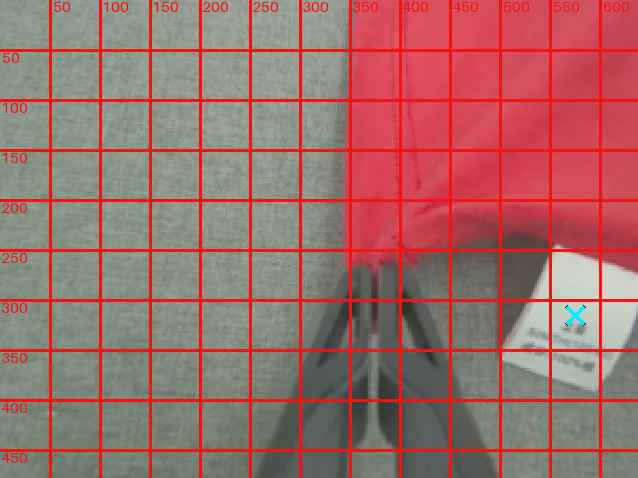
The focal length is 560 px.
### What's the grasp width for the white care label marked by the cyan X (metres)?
~0.024 m.

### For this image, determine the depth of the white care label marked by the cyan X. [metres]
~0.122 m.

